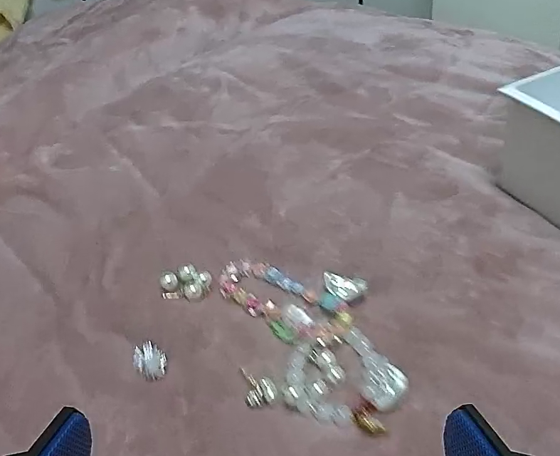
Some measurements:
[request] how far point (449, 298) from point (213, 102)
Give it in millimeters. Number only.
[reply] 307
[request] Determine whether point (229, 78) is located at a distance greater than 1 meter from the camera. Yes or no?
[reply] No
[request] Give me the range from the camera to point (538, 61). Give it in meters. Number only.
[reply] 0.536
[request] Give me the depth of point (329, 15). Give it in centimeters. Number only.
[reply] 69.1
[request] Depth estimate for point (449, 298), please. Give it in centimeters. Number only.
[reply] 26.5
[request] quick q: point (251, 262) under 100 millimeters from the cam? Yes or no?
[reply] No
